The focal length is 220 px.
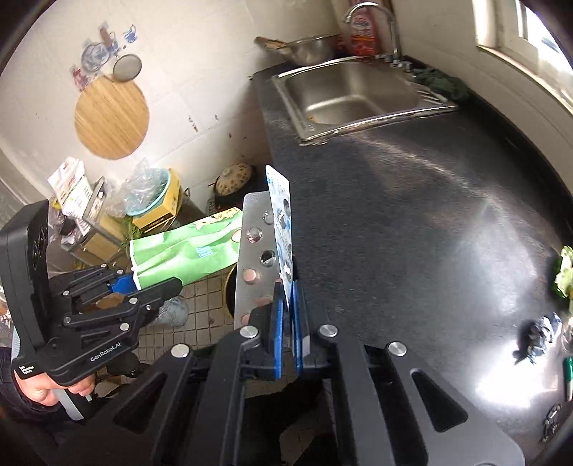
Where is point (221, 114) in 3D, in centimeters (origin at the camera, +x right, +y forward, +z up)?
(-33.2, 94.0, 59.5)

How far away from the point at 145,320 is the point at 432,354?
0.279 m

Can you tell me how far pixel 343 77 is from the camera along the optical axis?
648mm

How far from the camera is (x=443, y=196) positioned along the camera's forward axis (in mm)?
257

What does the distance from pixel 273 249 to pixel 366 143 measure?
300mm

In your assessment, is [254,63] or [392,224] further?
[254,63]

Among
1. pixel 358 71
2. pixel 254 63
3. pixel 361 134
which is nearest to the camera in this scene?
pixel 361 134

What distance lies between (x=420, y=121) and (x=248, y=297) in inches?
17.82

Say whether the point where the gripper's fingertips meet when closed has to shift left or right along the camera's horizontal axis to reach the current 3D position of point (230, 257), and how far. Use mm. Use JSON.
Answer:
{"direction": "left", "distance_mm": 58}

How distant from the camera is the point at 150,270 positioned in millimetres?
164

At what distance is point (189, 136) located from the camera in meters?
0.995

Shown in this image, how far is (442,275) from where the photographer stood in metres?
0.212

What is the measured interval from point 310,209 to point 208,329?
106.5 centimetres

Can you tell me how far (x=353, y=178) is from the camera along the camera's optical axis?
1.052 feet

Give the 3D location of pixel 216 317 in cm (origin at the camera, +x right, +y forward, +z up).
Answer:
(-39.4, 111.3, -45.6)

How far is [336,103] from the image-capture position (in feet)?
2.375

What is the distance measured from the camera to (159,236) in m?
0.198

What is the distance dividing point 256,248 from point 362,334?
0.153 meters

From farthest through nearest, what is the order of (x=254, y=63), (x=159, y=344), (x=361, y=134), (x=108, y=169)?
(x=159, y=344), (x=108, y=169), (x=254, y=63), (x=361, y=134)

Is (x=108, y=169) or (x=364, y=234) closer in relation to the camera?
(x=364, y=234)

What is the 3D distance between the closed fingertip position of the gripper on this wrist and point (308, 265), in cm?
14.8

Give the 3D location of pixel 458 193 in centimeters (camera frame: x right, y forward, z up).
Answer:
(25.4, 25.1, 6.2)

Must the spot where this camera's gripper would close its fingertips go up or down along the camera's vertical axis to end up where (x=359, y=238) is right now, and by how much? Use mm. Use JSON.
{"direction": "up", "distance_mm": 32}

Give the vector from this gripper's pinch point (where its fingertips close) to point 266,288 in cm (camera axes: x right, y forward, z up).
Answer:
(-1.6, 1.7, 0.0)

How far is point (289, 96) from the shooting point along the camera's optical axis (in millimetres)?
526

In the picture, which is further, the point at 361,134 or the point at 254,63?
the point at 254,63

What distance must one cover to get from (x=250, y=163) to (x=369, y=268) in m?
1.120
